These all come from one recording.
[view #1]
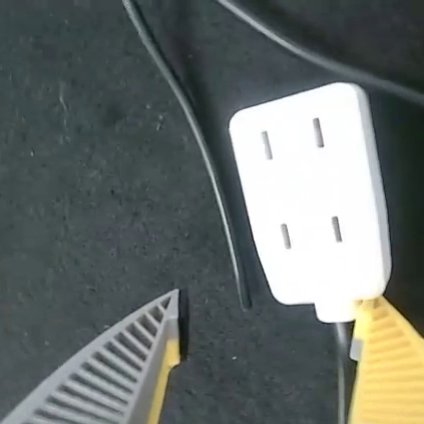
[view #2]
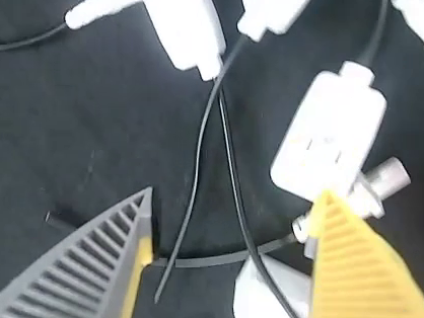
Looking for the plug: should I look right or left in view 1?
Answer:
right
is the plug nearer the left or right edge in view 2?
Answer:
right
